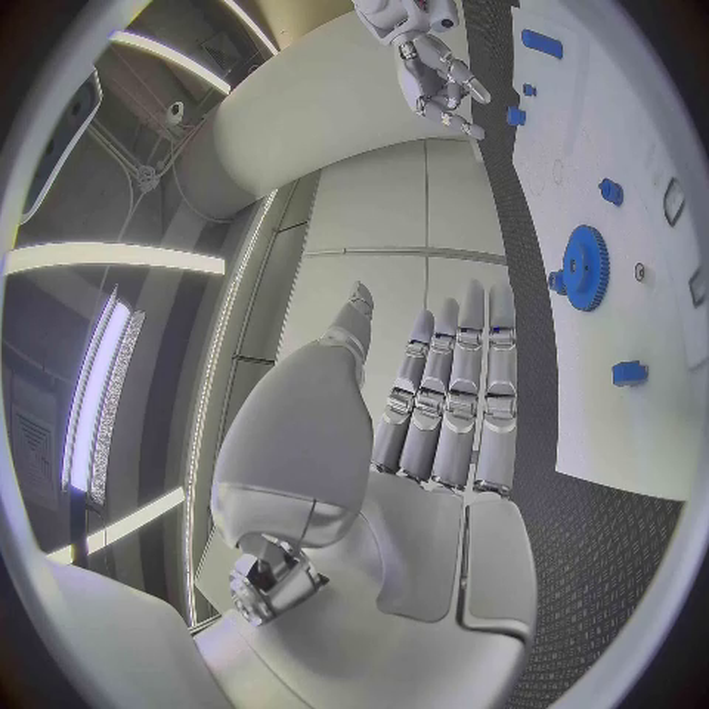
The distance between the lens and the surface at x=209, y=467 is 134.7 cm.
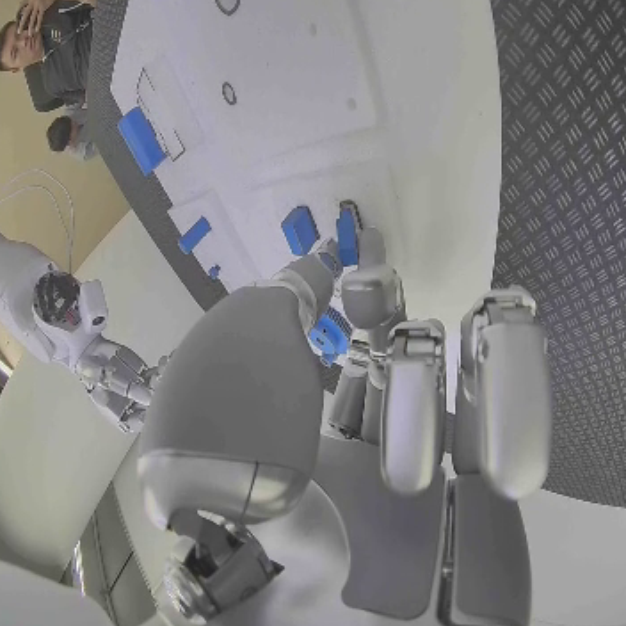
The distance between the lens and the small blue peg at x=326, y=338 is 23.9 cm.
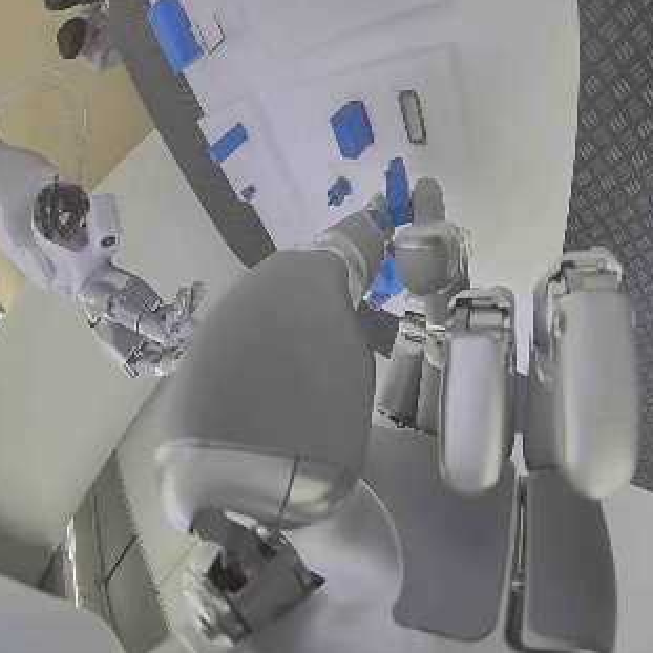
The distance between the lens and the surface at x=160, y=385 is 134.8 cm.
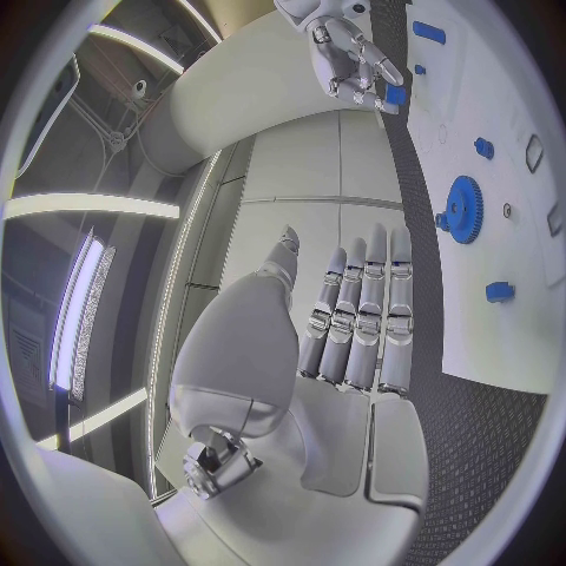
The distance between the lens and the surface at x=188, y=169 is 146.6 cm.
